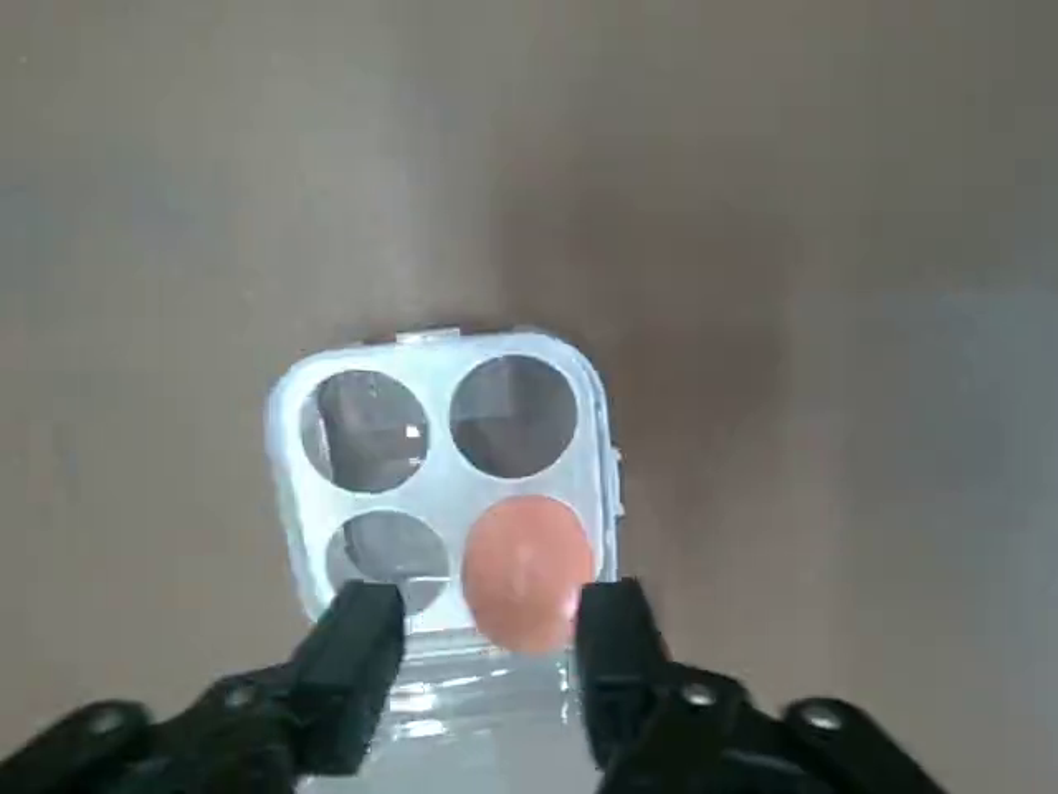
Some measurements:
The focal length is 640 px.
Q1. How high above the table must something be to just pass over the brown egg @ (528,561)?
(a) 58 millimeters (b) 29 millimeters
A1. a

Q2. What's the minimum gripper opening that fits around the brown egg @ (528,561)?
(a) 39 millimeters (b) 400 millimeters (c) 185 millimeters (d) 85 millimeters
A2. a

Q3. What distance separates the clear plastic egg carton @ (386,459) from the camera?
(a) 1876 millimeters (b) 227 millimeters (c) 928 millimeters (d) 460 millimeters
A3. b

